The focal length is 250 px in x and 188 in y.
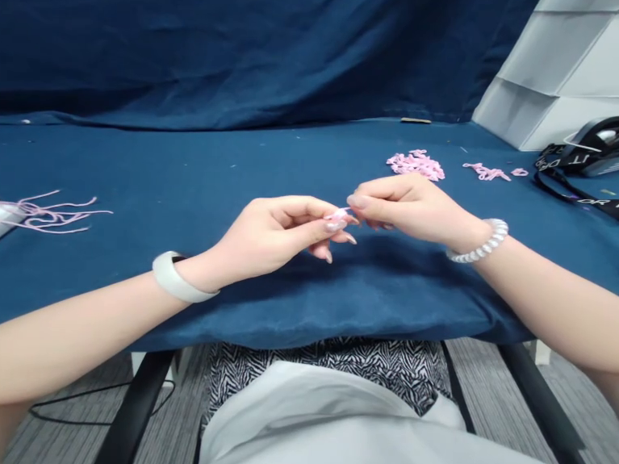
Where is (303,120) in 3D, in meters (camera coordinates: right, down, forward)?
(-0.014, -0.368, 0.662)

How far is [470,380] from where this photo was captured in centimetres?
76.5

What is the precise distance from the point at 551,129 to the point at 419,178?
0.521 metres

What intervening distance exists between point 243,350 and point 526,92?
82.4 cm

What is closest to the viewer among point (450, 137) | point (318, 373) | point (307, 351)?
point (318, 373)

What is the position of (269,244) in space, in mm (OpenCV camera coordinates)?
(-29, 13, 190)

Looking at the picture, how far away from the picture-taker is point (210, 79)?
0.581 metres

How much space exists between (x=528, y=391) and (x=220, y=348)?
44.5cm

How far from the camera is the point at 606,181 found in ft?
1.394

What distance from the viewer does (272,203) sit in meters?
0.195

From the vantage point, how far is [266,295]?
0.827 ft

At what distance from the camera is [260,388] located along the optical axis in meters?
0.339

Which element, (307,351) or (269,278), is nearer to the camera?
(269,278)

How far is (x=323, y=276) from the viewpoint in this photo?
0.873ft

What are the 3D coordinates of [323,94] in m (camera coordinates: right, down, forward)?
(0.032, -0.392, 0.571)

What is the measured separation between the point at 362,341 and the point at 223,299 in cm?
28.3

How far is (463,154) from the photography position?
51.7 cm

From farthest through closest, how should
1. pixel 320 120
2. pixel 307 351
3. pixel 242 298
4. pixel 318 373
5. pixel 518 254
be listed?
1. pixel 320 120
2. pixel 307 351
3. pixel 318 373
4. pixel 242 298
5. pixel 518 254

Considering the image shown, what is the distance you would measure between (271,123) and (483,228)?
0.593 m

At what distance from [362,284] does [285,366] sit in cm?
23.3

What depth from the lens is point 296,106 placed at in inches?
23.39

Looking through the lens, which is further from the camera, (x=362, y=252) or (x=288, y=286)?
(x=362, y=252)

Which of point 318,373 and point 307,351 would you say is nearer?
point 318,373
